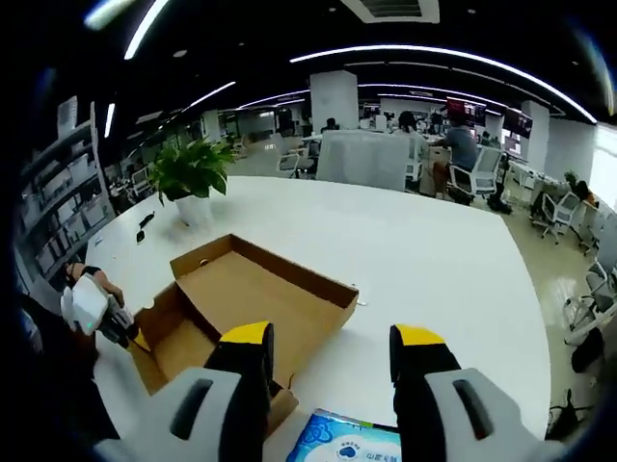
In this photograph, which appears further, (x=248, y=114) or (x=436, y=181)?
(x=248, y=114)

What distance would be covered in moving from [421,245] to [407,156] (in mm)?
524

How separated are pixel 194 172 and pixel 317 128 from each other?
207.15 inches

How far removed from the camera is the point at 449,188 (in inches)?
88.40

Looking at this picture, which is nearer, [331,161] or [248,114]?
[331,161]

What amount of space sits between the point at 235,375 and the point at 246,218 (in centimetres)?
71.1

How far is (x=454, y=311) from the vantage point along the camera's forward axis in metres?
0.32

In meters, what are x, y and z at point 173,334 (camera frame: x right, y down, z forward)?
(-0.310, 0.206, 0.298)

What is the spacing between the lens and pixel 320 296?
309 mm

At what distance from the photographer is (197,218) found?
68.0 centimetres

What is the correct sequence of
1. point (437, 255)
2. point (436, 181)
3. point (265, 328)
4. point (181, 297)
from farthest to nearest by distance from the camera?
point (436, 181) > point (437, 255) > point (181, 297) > point (265, 328)

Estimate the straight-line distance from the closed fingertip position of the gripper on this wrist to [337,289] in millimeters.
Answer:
162

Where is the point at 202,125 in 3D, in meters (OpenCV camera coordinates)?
(-3.648, -3.357, 4.728)

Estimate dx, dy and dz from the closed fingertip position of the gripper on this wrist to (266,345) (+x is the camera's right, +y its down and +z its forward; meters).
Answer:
(-0.037, -0.005, -0.046)

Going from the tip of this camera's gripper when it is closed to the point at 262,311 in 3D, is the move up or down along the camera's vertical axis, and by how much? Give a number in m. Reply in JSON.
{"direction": "down", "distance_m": 0.057}

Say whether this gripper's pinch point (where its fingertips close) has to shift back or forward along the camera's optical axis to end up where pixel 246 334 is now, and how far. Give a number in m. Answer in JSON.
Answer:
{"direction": "back", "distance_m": 0.040}

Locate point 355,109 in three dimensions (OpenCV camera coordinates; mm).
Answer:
(888, -3441, 4707)

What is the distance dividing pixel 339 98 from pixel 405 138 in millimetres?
4957

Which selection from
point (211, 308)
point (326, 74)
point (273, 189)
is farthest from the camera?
point (326, 74)

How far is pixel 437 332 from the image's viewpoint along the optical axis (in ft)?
0.95

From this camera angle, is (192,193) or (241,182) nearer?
(192,193)

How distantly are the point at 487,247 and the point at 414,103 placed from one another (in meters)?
5.47

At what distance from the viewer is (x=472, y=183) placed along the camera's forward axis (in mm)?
1776

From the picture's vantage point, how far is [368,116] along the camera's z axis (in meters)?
4.90

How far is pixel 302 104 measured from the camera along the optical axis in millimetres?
4892

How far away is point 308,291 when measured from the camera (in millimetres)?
320

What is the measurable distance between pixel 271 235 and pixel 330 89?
5.51 m
